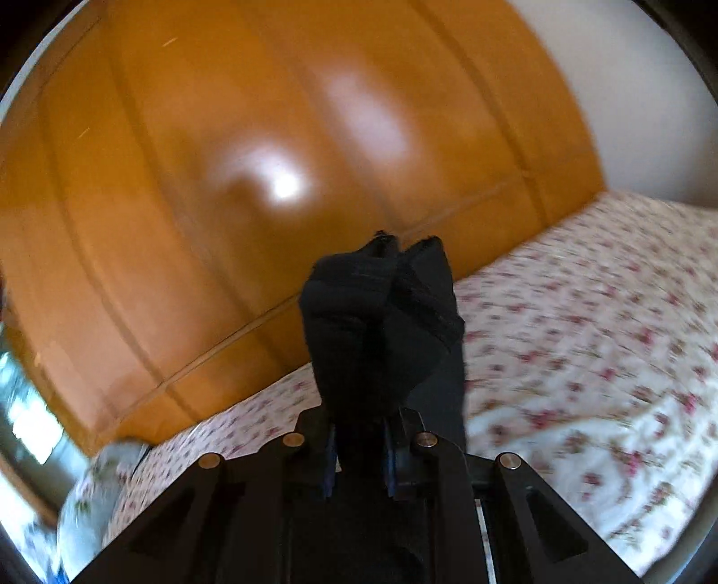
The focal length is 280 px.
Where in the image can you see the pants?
(382, 324)

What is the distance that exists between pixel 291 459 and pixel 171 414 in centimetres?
91.6

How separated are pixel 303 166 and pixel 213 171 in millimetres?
210

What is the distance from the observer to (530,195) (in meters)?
0.580

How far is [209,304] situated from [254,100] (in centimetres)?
50.0

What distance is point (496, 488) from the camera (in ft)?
0.189

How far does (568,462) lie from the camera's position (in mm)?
172

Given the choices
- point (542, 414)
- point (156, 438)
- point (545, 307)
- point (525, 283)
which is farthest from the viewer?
point (156, 438)

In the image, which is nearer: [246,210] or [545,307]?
[545,307]

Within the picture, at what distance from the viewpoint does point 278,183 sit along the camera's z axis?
532 mm

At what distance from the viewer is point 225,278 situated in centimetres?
59.1

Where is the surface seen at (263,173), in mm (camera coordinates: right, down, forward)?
(-202, -299, 519)

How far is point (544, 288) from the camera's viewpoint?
0.416 meters

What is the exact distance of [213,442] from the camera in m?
0.561

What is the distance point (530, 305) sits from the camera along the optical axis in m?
0.404

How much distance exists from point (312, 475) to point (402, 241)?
0.586 m

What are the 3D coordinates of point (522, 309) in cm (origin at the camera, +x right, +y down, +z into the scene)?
(28.2, -0.5, 40.8)

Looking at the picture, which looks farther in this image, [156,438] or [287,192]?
[156,438]
